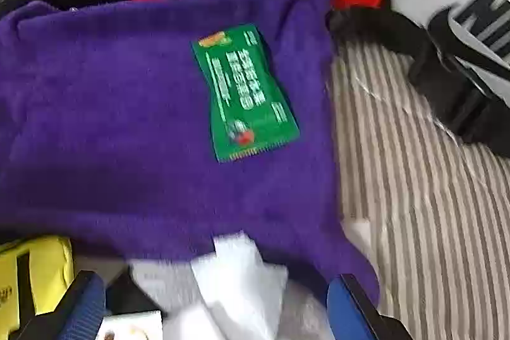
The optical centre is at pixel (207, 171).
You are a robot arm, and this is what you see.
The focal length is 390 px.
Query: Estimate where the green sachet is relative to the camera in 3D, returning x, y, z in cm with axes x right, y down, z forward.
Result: 1.9, -6.1, 27.1
